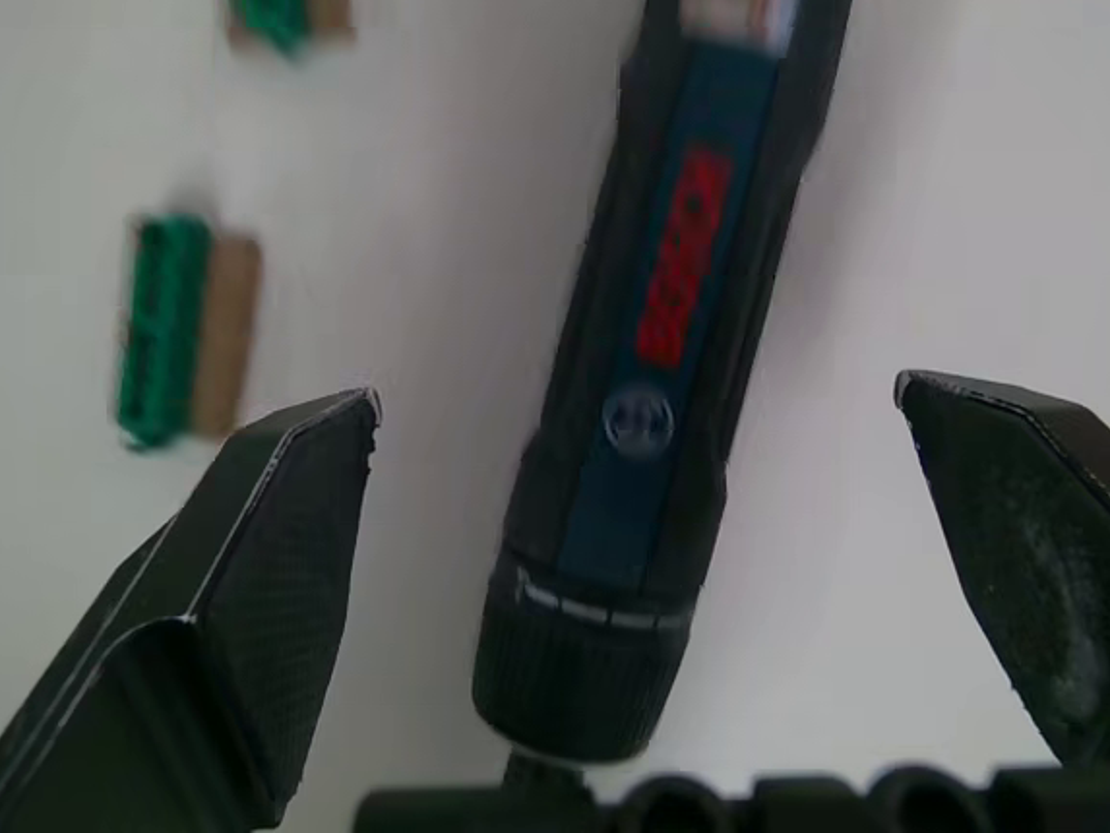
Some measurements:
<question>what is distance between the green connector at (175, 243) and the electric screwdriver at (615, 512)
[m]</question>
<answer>~0.103 m</answer>
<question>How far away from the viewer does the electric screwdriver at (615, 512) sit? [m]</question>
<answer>Roughly 0.117 m from the viewpoint.</answer>
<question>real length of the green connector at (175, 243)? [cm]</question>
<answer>I make the green connector at (175, 243) about 4.6 cm.</answer>
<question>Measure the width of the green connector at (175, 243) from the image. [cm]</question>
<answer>The green connector at (175, 243): about 1.3 cm.</answer>
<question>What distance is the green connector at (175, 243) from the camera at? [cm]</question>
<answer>I'd estimate 14.9 cm.</answer>
